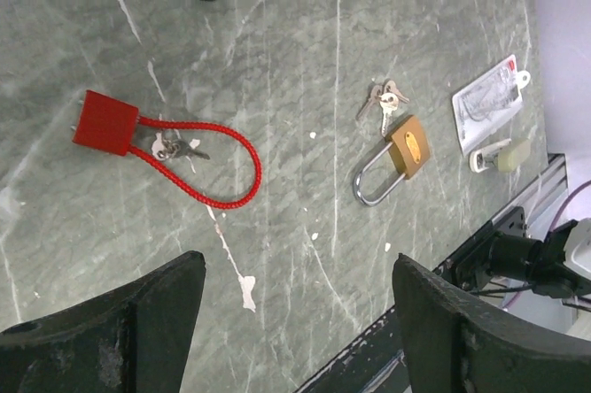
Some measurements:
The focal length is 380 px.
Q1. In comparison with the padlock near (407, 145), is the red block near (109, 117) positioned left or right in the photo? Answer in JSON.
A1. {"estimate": "left"}

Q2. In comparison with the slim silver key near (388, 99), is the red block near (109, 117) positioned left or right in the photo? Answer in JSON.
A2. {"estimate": "left"}

